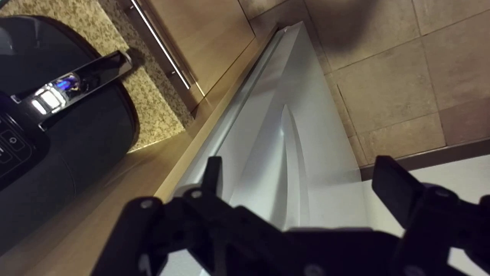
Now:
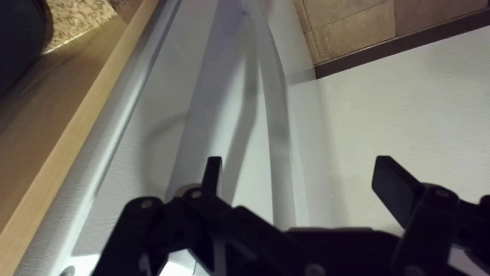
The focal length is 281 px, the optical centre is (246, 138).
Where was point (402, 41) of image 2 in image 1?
[453, 151]
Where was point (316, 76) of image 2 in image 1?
[361, 178]
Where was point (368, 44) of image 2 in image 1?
[416, 151]
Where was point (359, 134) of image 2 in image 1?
hidden
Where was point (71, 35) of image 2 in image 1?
[149, 142]
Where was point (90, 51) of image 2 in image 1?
[161, 158]
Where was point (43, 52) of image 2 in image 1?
[128, 152]
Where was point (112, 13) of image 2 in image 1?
[182, 129]
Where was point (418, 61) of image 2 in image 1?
[472, 173]
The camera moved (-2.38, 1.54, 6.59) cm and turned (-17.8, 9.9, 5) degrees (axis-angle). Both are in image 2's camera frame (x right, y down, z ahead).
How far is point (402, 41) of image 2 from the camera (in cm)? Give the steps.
In image 1: (453, 151)
Lens distortion: small
With the camera's turn undone = (453, 151) rotated by (17.8, -9.9, -5) degrees = (389, 50)
Shift in x = 389 - 402 = -13 px
Pixels from centre = 389 - 246 = 143 px
Depth = (focal length · move right - pixels from centre · move ahead) / shift = (281 · (-2.38) - 143 · 6.59) / (-13) = (-668.78 - 942.37) / (-13) = -1611.15 / (-13) = 123.9 cm
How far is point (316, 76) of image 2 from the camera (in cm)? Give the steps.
In image 1: (361, 178)
Lens distortion: small
With the camera's turn undone = (361, 178) rotated by (17.8, -9.9, -5) degrees = (307, 82)
Shift in x = 307 - 316 = -9 px, too small to triangulate
Depth ≈ 135.1 cm
